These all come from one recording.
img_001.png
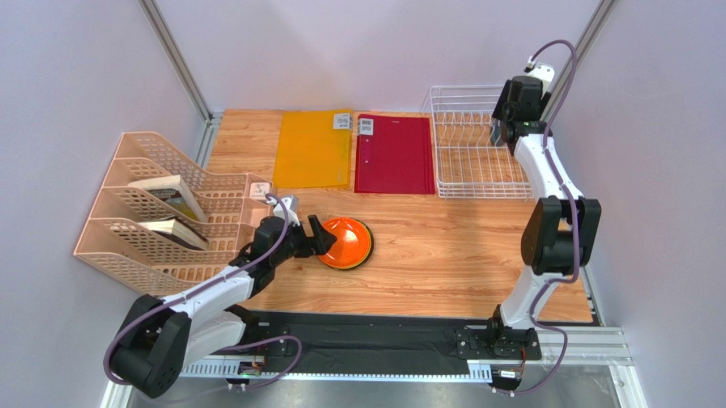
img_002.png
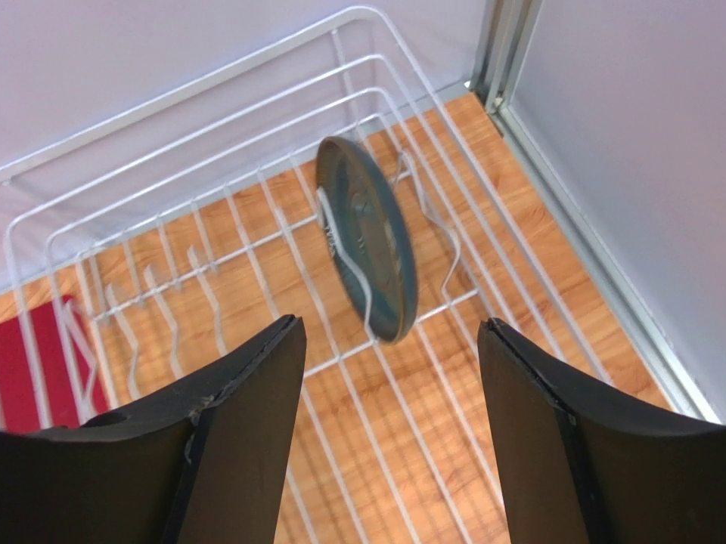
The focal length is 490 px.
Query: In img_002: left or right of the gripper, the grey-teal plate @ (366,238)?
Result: Left.
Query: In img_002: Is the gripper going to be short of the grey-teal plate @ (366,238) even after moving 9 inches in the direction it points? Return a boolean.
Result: False
